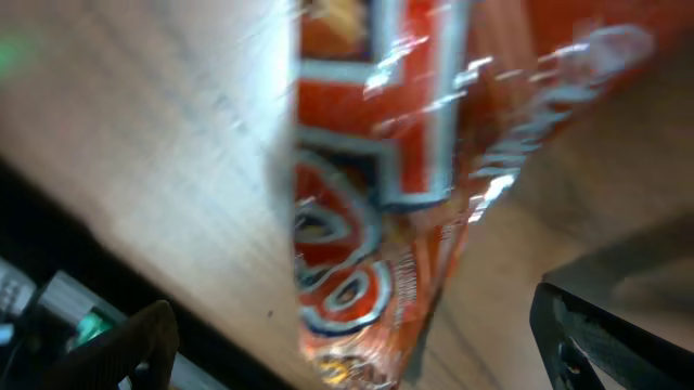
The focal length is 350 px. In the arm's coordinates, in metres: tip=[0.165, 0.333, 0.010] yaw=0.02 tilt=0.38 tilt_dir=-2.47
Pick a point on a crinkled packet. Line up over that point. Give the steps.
Crinkled packet: pixel (445, 81)
Going straight down, the gripper lands at: (345, 316)
Error right in the picture ≈ 0.015 m
Error up in the picture ≈ 0.062 m
Picture right, in the arm's axes = (cos(yaw), sin(yaw)) = (cos(0.02), sin(0.02)) = (1.000, 0.020)
Picture up, in the arm's axes = (-sin(yaw), cos(yaw)) = (-0.020, 1.000)
Move = error right × picture right + error up × picture up = 0.015 × (1.000, 0.020) + 0.062 × (-0.020, 1.000) = (0.014, 0.062) m
New position = tip + move = (0.165, 0.333) + (0.014, 0.062) = (0.179, 0.395) m
Length of the move = √(0.014² + 0.062²) = 0.064 m
Lined up before moving (within 0.02 m)? 0.064 ≥ 0.02, so no
